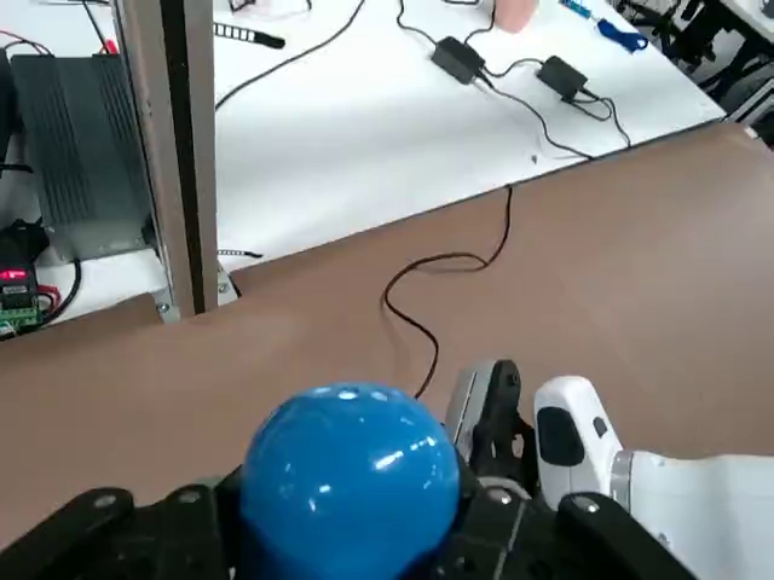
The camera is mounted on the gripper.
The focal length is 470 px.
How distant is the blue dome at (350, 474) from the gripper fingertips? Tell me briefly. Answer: Estimated at 56 millimetres.
